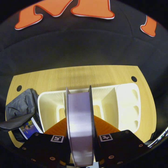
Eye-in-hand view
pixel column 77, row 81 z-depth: 46 centimetres
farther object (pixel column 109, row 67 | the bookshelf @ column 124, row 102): pixel column 109, row 67
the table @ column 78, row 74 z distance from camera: 48 centimetres
